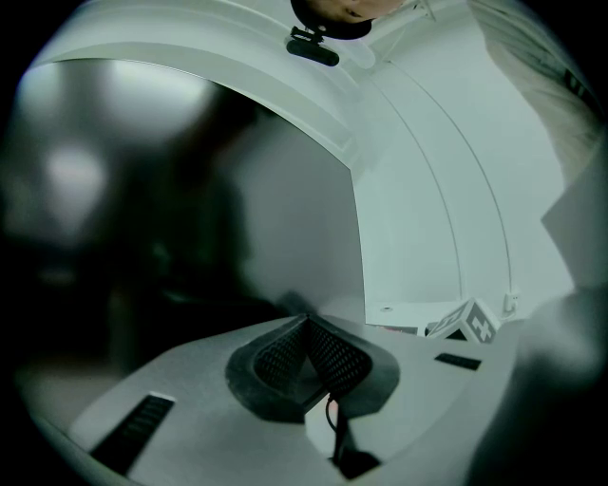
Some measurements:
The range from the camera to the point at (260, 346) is 6 cm.
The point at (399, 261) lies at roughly 67 cm from the camera.
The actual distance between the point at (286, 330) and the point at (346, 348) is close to 4 cm.
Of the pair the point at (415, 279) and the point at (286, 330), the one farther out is the point at (415, 279).
